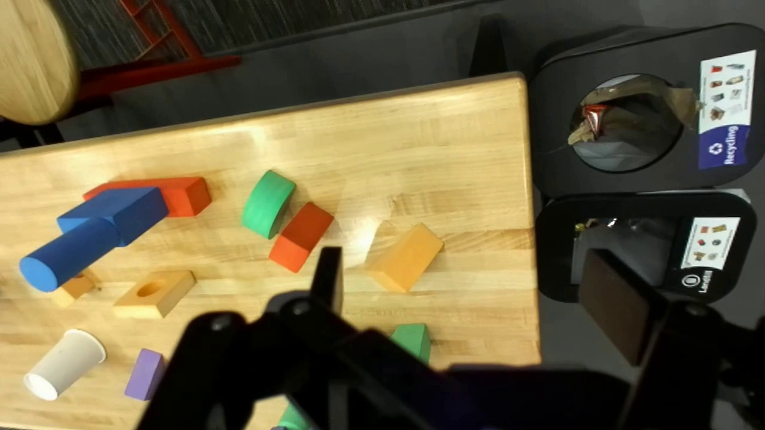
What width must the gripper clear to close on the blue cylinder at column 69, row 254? About 3.7 cm.
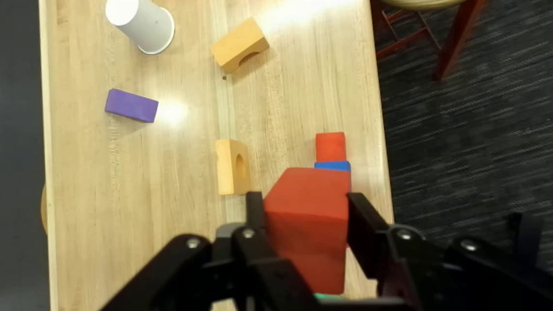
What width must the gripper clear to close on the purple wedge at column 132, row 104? About 4.0 cm.
